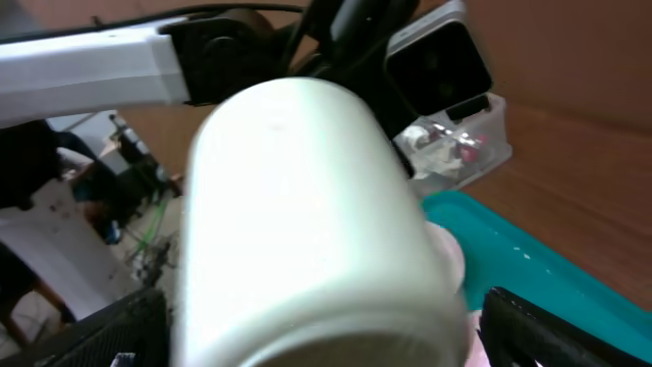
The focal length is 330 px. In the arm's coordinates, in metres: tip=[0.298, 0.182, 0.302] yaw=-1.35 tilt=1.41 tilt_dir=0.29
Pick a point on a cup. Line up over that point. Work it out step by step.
Cup: pixel (305, 204)
Where the gripper would land: (322, 303)
Error right in the image ≈ 0.012 m, after correcting for the viewing angle (in raw pixels, the point is left of the landing spot)
Error up in the image ≈ -0.005 m, after correcting for the viewing angle (in raw pixels, the point is above the landing spot)
Image right, in the arm's axes = (cos(yaw), sin(yaw)) = (cos(-1.35), sin(-1.35)) = (0.219, -0.976)
Image up, in the arm's axes = (-sin(yaw), cos(yaw)) = (0.976, 0.219)
Move = error right × image right + error up × image up = 0.012 × (0.219, -0.976) + (-0.005) × (0.976, 0.219) = (-0.002, -0.013) m
New position = tip + move = (0.298, 0.182) + (-0.002, -0.013) = (0.296, 0.169) m
Length of the move = √((-0.002)² + (-0.013)²) = 0.013 m
Lined up to begin with (within 0.02 m)? 0.013 < 0.02, so yes
